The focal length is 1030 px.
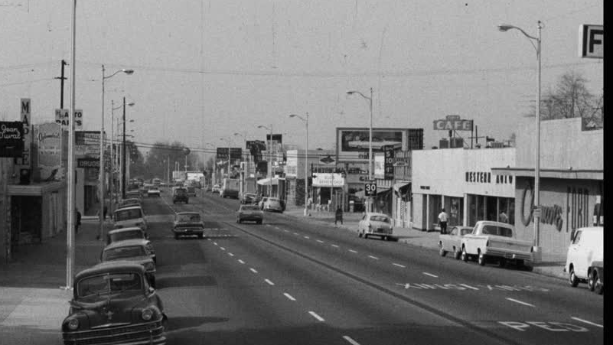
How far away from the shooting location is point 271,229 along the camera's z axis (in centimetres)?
6833

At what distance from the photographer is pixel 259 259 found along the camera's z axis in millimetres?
41933

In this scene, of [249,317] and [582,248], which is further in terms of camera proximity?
[582,248]

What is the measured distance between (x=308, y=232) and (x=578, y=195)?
22.7 metres

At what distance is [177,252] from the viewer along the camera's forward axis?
4615 centimetres

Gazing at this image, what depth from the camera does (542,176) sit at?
48.7 m

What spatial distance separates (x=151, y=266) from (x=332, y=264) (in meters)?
11.3

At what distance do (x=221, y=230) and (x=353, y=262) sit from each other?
1028 inches

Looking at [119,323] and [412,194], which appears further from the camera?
[412,194]

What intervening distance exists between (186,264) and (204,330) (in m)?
18.1

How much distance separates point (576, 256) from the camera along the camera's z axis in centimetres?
3256

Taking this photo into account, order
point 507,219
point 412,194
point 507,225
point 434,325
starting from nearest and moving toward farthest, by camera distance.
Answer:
point 434,325 → point 507,225 → point 507,219 → point 412,194

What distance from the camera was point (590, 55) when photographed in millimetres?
39513

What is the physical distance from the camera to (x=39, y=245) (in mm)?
48762

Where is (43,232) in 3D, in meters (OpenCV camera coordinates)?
(-13.74, 3.15, 52.82)

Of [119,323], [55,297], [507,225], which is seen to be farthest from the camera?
[507,225]

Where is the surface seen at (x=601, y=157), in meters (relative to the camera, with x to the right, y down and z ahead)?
(12.07, -0.62, 42.86)

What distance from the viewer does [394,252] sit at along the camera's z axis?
4800 centimetres

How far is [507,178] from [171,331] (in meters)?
37.3

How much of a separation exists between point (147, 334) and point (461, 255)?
2830 centimetres

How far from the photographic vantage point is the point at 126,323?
17.3m

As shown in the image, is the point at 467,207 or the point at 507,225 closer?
the point at 507,225

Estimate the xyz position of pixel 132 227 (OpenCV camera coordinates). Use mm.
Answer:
(-6745, 2128, 39320)
